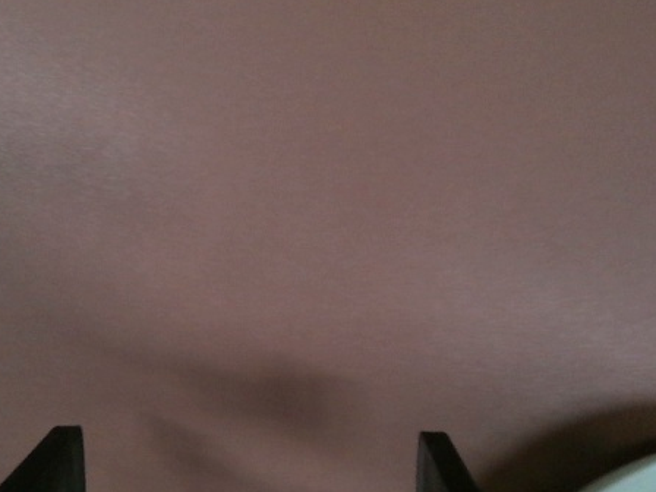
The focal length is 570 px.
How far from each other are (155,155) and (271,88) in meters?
0.05

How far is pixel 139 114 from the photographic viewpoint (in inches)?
7.41

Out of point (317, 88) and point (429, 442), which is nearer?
point (429, 442)

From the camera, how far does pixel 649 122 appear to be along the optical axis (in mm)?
205

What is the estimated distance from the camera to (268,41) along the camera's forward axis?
0.19m

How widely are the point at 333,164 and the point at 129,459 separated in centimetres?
12.0

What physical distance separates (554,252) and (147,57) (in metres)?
0.15

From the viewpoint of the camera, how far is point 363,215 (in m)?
0.20

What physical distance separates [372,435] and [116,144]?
0.431 ft

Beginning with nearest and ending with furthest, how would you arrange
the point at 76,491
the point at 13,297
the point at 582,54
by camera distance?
1. the point at 76,491
2. the point at 13,297
3. the point at 582,54

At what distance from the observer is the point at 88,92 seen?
0.19 meters

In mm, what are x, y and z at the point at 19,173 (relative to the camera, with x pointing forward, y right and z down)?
(184, -104, -25)

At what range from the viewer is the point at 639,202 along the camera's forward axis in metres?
0.20

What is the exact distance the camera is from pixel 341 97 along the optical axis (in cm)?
19.5

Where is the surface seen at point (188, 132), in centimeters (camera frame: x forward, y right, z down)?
(19.0, -4.8, -3.9)

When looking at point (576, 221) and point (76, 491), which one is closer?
point (76, 491)

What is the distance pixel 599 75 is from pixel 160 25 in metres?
0.15

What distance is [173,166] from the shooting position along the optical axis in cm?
18.9

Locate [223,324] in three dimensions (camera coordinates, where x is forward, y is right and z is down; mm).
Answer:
(189, -35, 26)

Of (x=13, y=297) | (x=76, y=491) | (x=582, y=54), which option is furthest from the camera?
(x=582, y=54)

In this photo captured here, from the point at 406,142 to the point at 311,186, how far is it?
3.6 centimetres

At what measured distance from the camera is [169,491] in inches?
7.32

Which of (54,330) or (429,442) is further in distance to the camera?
(54,330)
